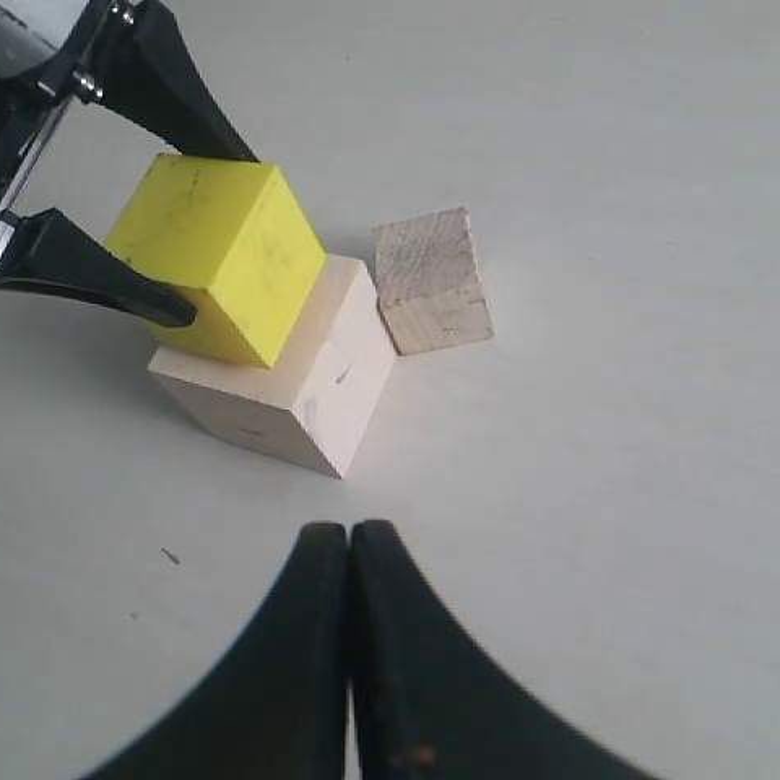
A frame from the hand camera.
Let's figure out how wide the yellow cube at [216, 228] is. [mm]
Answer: Around 83 mm across.
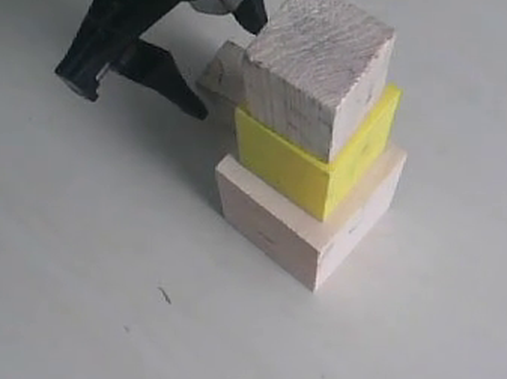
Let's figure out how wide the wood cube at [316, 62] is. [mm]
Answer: Around 65 mm across.
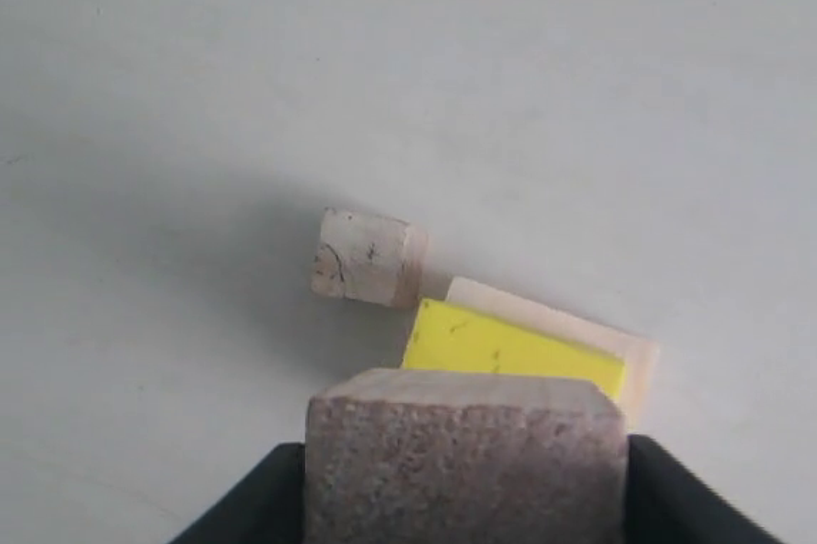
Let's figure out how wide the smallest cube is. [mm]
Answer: Around 50 mm across.
